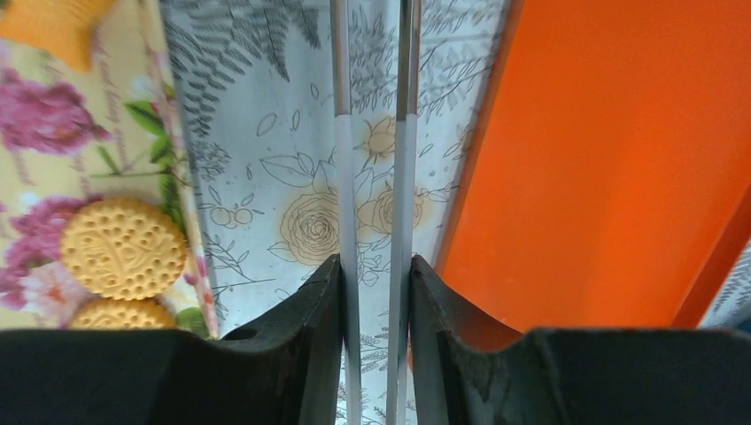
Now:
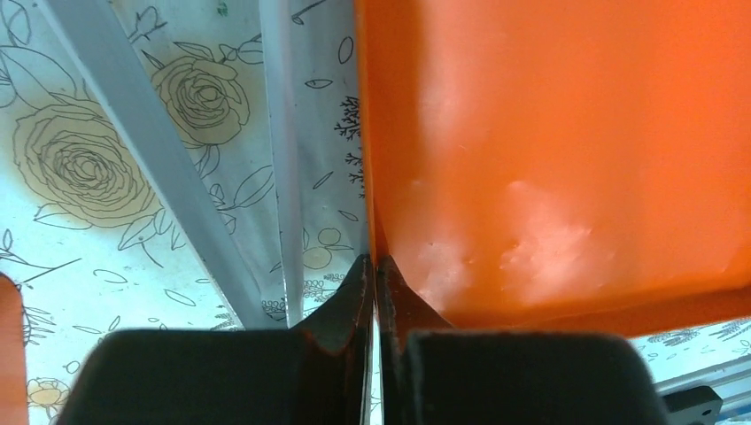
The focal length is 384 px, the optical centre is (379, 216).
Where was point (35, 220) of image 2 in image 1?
[268, 249]
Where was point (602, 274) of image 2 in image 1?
hidden
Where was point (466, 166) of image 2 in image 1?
[510, 278]
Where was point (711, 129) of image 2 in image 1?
[628, 289]
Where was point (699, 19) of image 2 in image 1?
[630, 234]
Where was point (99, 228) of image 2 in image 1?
[299, 263]
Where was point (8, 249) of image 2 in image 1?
[238, 262]
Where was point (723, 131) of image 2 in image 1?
[633, 291]
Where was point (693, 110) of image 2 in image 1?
[622, 276]
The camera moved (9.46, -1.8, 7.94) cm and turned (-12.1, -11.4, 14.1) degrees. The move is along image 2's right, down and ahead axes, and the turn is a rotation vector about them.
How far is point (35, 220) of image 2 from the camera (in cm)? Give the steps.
Same point in image 1: (268, 249)
Lens distortion: small
With the camera's turn undone = (268, 249) rotated by (12.1, 11.4, -14.1) degrees = (348, 184)
Shift in x = 348 − 35 = 313 px
Pixels from centre = 348 − 379 = -31 px
Depth = (focal length × move right − pixels from centre × move ahead) / shift = (384 × 9.46 − (-31) × 7.94) / 313 = (3632.64 − (-246.14)) / 313 = 3878.78 / 313 = 12.4 cm
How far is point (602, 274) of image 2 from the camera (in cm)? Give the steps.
Same point in image 1: hidden, so can't triangulate
Depth ≈ 17.0 cm
